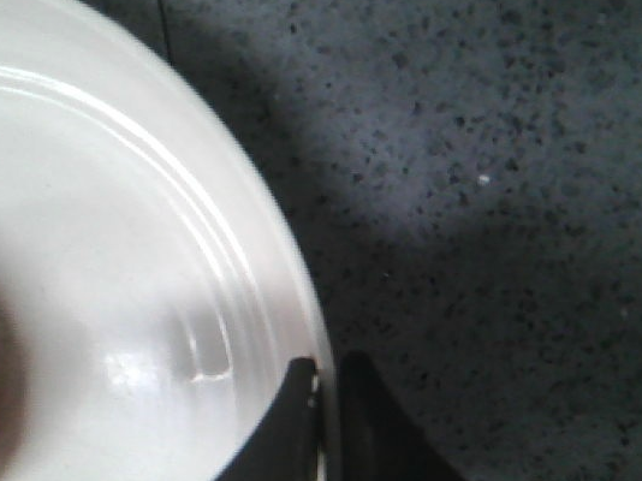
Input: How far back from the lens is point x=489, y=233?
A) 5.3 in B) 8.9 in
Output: A
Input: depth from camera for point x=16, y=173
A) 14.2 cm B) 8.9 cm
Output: A
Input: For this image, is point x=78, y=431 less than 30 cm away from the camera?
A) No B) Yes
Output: B
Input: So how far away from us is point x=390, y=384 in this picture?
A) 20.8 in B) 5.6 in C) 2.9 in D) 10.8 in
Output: B
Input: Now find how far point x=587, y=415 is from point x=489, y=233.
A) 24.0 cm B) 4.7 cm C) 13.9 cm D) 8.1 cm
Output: B
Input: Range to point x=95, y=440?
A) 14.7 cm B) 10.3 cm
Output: A
